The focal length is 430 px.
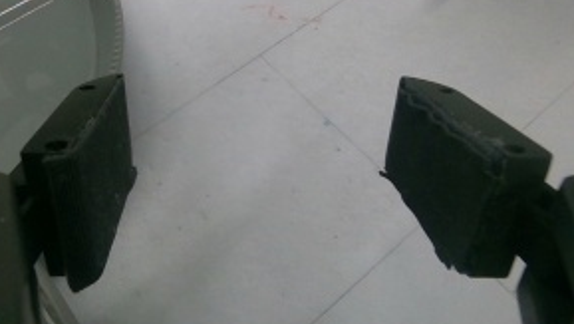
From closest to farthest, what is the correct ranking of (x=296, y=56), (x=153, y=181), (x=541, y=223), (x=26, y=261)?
(x=26, y=261)
(x=541, y=223)
(x=153, y=181)
(x=296, y=56)

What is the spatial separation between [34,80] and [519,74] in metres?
0.204

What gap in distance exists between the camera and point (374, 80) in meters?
0.184

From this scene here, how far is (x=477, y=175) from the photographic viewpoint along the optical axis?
8.3 cm

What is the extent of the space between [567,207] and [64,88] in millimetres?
174

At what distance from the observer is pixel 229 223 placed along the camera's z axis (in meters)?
0.153

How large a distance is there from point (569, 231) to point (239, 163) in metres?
0.111

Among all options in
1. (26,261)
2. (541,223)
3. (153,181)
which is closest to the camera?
(26,261)

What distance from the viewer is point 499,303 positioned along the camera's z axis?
14.8 centimetres

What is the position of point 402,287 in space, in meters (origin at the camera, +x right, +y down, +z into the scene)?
(0.037, 0.041, 0.148)

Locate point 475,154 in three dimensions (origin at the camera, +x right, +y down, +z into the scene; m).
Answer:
(0.034, -0.002, 0.084)

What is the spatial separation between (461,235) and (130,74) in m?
0.145

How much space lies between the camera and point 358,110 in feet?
0.581

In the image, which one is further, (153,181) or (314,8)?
(314,8)

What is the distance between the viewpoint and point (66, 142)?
7.3 centimetres

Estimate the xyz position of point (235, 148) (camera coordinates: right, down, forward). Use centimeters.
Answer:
(-2.0, -0.5, 16.6)

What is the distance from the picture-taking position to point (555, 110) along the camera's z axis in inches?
7.13

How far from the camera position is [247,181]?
16.1cm

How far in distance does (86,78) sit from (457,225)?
0.154 meters

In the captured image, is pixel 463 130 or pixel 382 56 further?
pixel 382 56

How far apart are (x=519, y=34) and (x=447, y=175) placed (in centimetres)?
13.8

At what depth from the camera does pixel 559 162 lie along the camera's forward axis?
171mm

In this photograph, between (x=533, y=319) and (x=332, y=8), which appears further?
(x=332, y=8)
